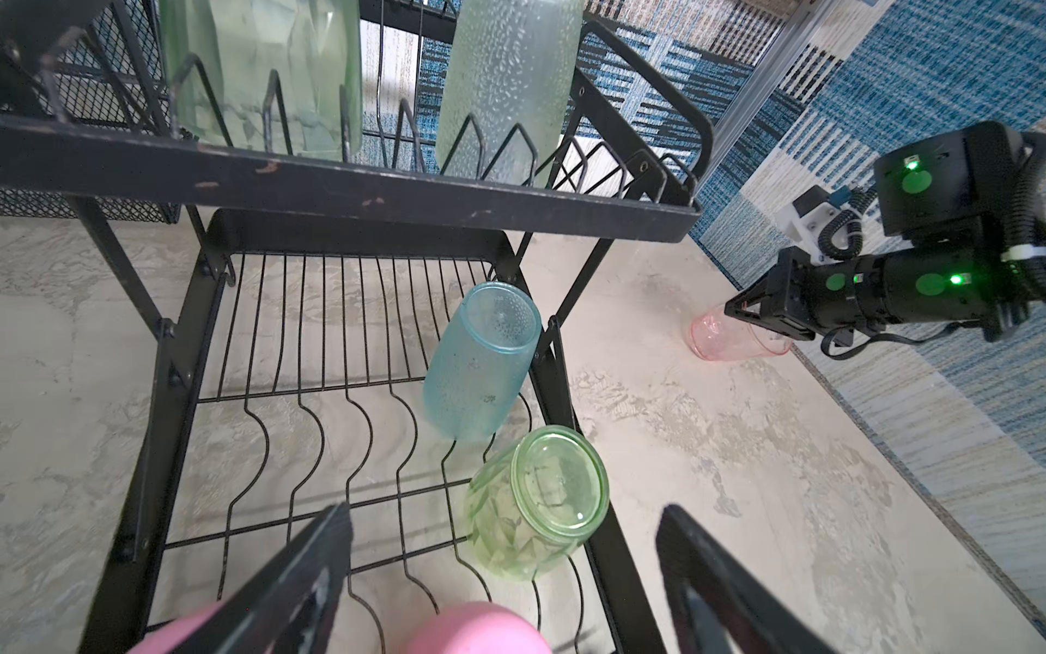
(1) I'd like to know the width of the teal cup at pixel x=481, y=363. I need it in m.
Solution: 0.067 metres
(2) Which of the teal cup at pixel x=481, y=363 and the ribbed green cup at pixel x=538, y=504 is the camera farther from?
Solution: the teal cup
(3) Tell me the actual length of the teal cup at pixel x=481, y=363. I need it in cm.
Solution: 13.2 centimetres
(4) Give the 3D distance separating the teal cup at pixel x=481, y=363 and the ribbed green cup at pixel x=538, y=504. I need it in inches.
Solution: 3.4 inches
